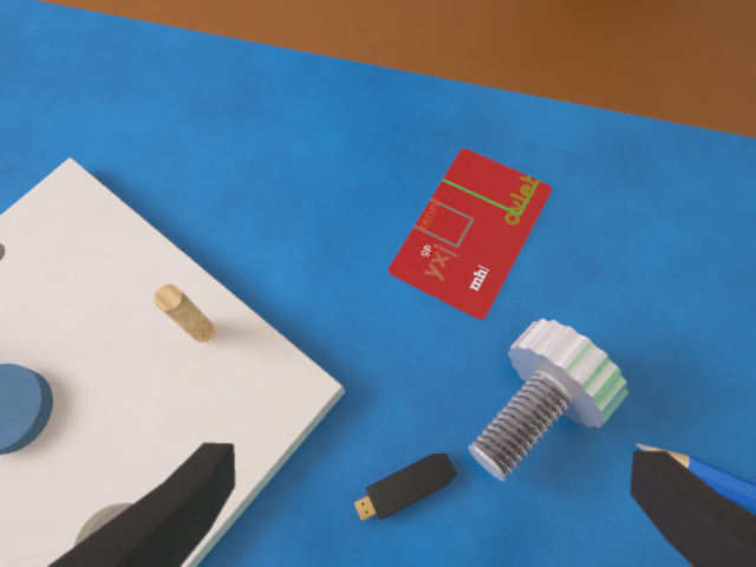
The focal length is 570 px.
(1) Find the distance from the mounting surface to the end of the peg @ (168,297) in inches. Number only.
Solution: 1.8
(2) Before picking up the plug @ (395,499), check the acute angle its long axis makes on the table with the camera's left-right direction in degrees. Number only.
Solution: 26
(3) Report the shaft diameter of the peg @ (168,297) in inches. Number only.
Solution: 0.4
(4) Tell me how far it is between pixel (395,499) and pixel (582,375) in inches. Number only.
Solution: 3.7
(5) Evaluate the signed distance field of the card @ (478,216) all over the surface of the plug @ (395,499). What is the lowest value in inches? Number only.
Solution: 2.6
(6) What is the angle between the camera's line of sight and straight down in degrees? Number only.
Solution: 22
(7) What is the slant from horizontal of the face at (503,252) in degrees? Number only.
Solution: 0
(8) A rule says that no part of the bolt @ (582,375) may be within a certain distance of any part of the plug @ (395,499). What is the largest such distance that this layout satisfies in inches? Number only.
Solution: 0.5
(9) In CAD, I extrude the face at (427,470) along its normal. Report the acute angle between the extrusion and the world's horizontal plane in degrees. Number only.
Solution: 90
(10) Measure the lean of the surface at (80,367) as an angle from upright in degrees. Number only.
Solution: 90
